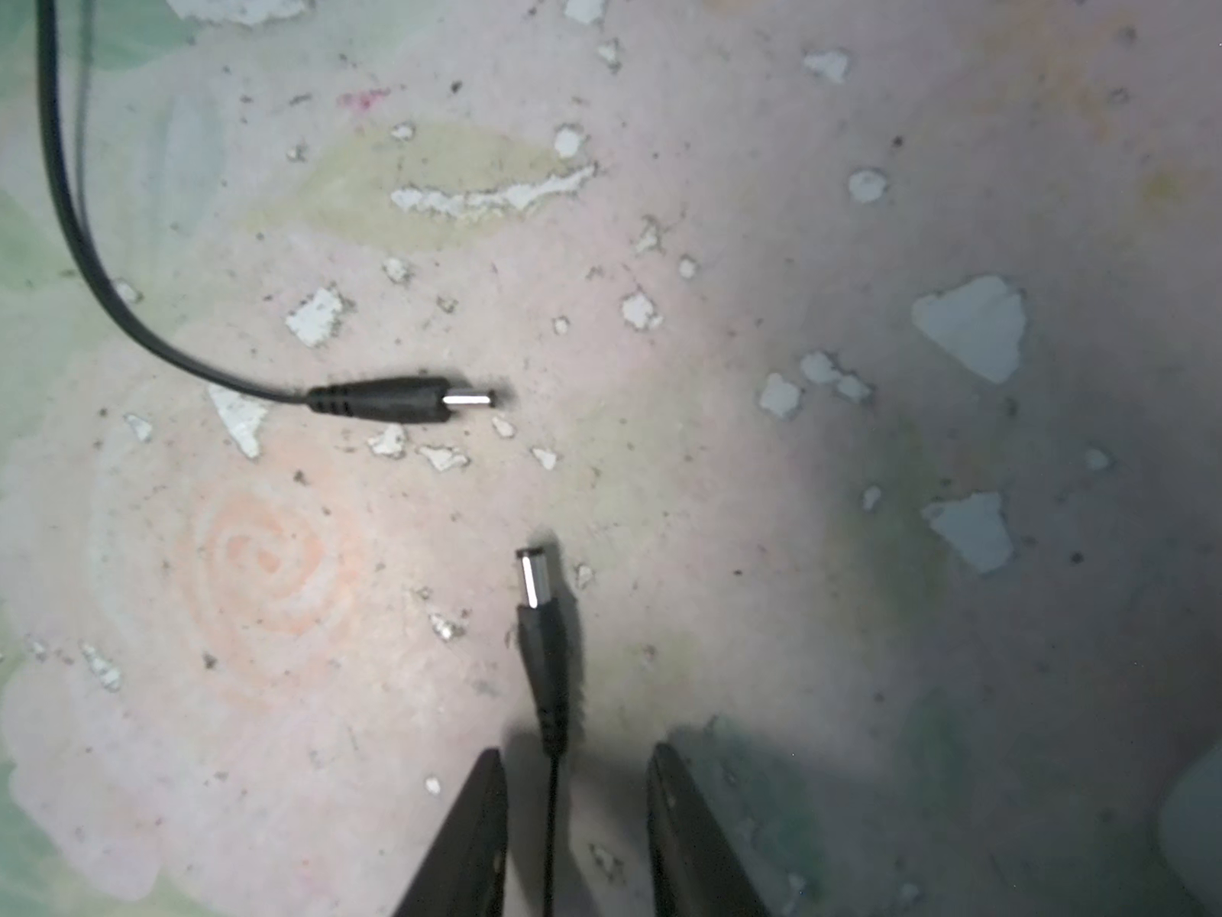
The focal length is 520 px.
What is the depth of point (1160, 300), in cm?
9.4
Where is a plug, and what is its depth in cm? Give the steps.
Pixel: (411, 399)
Edge pixels: (305, 400), (493, 400)
Span in the image = 493 - 305 = 188 px
Physical span ≈ 3.6 cm
Depth = focal length * physical span / span in the image = 520 * 3.6 / 188 = 10.0 cm
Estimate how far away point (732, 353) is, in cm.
9.8
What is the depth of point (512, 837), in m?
0.10
